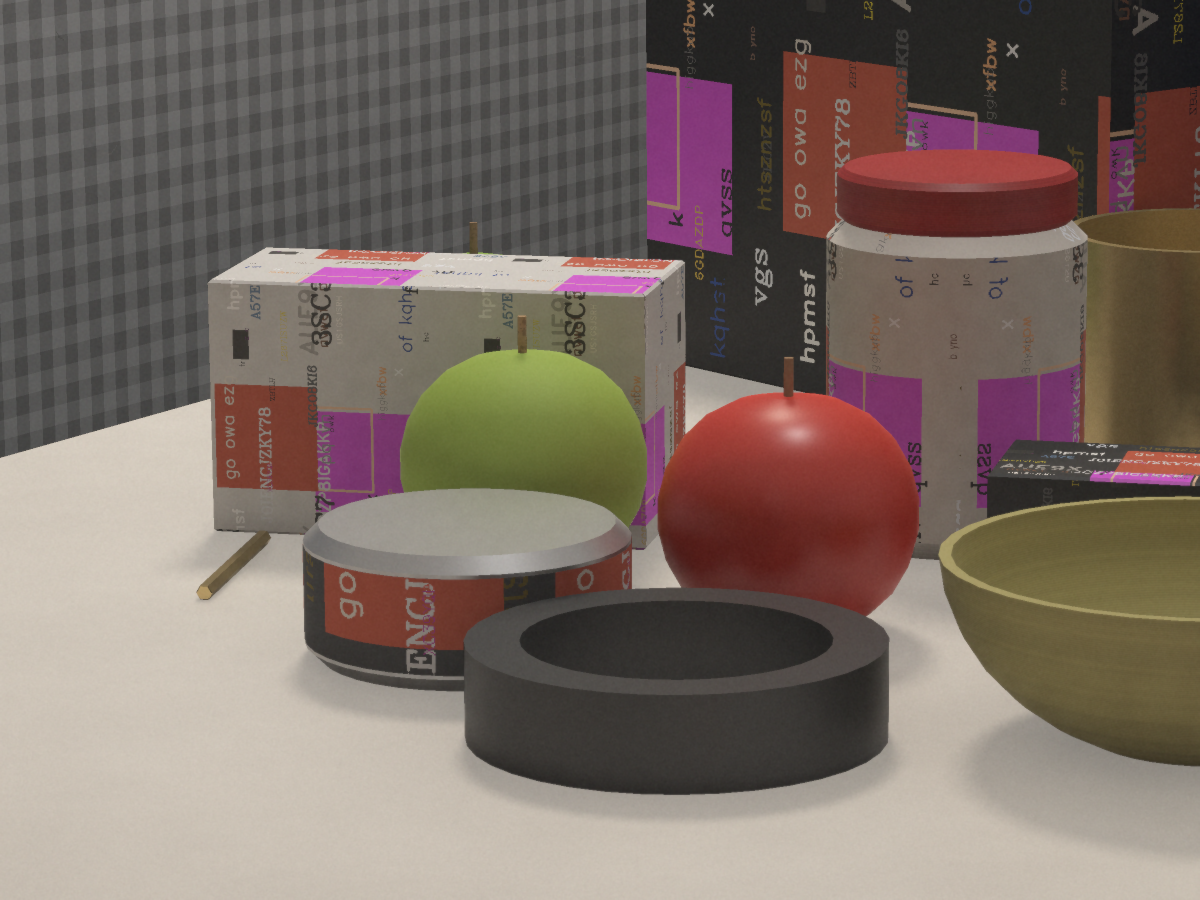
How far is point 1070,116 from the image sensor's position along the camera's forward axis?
140.6 cm

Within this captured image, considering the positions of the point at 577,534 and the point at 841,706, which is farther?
the point at 577,534

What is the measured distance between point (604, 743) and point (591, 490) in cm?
18.5

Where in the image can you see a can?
(445, 575)

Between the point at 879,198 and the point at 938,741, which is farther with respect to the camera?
the point at 879,198

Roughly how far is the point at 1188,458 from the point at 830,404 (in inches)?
4.13

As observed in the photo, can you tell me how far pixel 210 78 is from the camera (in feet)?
5.905

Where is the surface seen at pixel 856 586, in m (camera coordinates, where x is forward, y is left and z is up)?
(1.184, -0.066, -0.035)

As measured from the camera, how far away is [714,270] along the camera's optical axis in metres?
1.548

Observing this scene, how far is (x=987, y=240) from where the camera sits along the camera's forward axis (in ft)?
4.166

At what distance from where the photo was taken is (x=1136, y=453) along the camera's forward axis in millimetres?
1239

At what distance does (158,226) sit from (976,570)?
28.00 inches

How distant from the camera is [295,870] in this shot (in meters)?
1.012

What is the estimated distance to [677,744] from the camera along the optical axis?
3.492 feet

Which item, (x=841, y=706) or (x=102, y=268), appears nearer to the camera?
(x=841, y=706)

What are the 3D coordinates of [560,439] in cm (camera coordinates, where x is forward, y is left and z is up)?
(123.9, 1.1, 0.3)

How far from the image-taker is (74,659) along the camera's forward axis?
1.191 meters

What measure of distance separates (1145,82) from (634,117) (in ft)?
2.234
